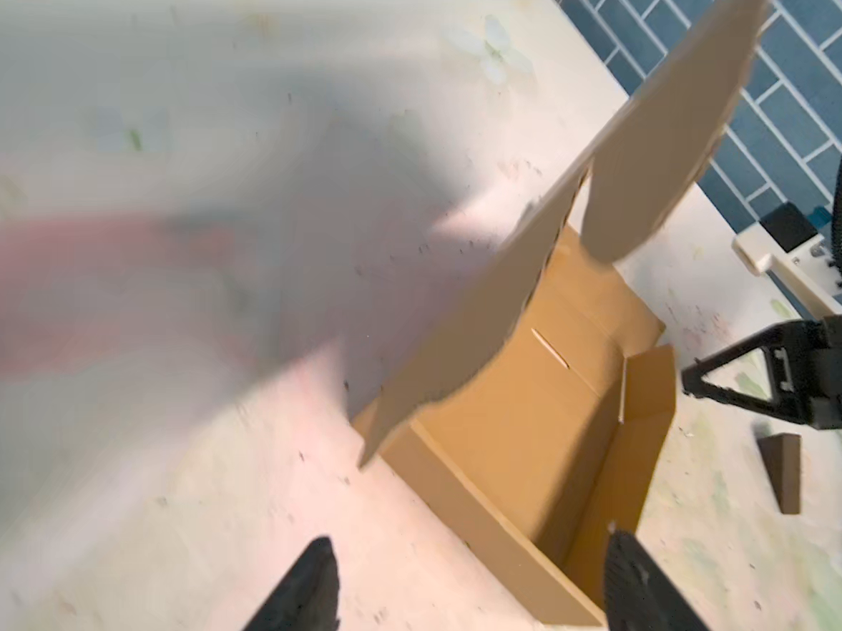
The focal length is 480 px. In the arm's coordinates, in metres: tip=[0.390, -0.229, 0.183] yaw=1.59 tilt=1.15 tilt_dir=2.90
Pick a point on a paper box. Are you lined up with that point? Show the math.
Paper box: at (517, 421)
Where the gripper would land if it went straight down: (285, 592)
Offset right in the picture ≈ 0.131 m
Offset up in the picture ≈ 0.093 m
Picture right, in the arm's axes = (cos(yaw), sin(yaw)) = (cos(1.59), sin(1.59)) = (-0.019, 1.000)
Picture up, in the arm's axes = (-sin(yaw), cos(yaw)) = (-1.000, -0.019)
Move = offset right * picture right + offset up * picture up = 0.131 * (-0.019, 1.000) + 0.093 * (-1.000, -0.019) = (-0.095, 0.129) m
New position = tip + move = (0.390, -0.229) + (-0.095, 0.129) = (0.295, -0.100) m
Length of the move = sqrt((-0.095)^2 + 0.129^2) = 0.160 m
Lined up (within 0.02 m)? 0.160 >= 0.02, so no
